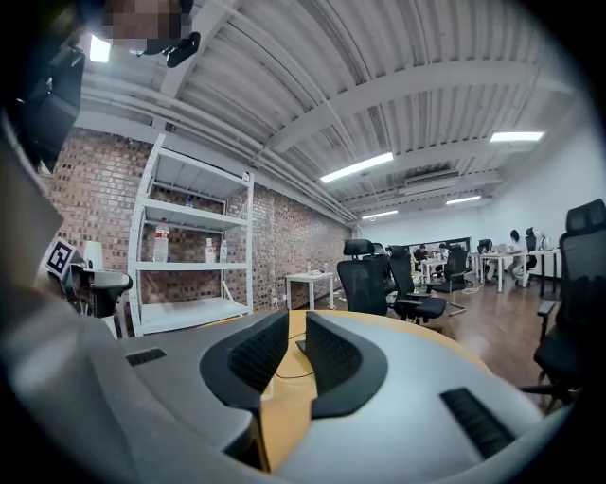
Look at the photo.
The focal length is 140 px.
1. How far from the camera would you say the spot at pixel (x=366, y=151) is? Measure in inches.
Estimated at 87.0 in.
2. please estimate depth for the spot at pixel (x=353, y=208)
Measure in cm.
Estimated at 418.7 cm.
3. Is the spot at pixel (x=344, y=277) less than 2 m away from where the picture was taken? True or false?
True
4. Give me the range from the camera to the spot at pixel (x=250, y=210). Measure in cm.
It's about 134.2 cm away.
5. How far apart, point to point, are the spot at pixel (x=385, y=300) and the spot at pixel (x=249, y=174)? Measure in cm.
Approximately 182.6 cm.
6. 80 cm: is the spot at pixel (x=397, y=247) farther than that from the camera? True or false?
True
